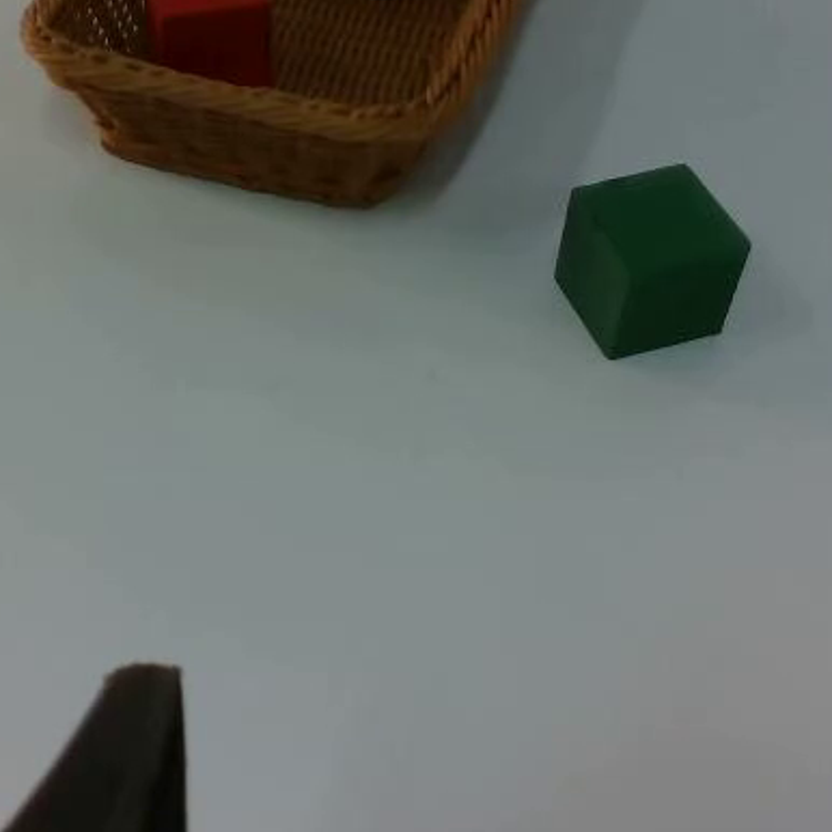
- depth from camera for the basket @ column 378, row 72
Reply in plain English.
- It's roughly 62.1 cm from the lens.
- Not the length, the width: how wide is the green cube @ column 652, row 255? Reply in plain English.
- Looks like 7.3 cm.
